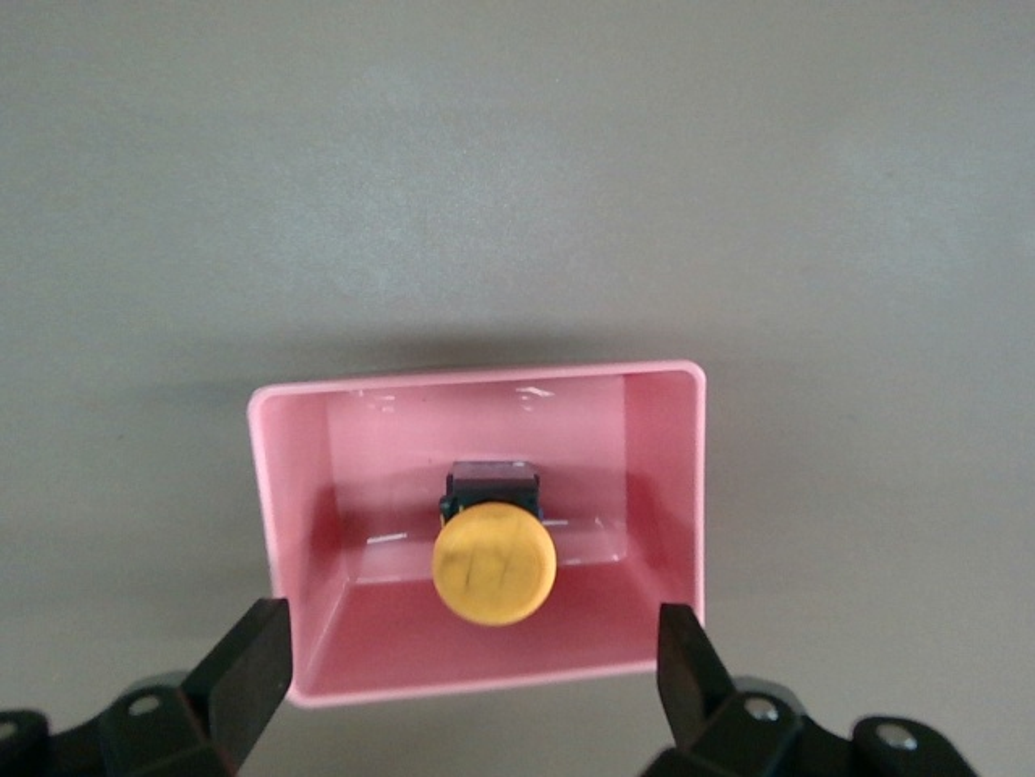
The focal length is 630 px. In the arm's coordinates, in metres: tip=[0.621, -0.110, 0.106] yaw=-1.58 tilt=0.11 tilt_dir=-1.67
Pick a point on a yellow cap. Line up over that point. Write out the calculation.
Yellow cap: pixel (494, 559)
Going straight down, the gripper lands at: (475, 573)
Error right in the image ~ 0.006 m
Error up in the image ~ 0.004 m
Image right, in the arm's axes = (cos(yaw), sin(yaw)) = (cos(-1.58), sin(-1.58)) = (-0.009, -1.000)
Image up, in the arm's axes = (-sin(yaw), cos(yaw)) = (1.000, -0.009)
Move = error right * image right + error up * image up = 0.006 * (-0.009, -1.000) + 0.004 * (1.000, -0.009) = (0.004, -0.006) m
New position = tip + move = (0.621, -0.110) + (0.004, -0.006) = (0.625, -0.116) m
Distance to move = sqrt(0.004**2 + (-0.006)**2) = 0.007 m
Lined up before the move (within 0.02 m)? 0.007 < 0.02, so yes
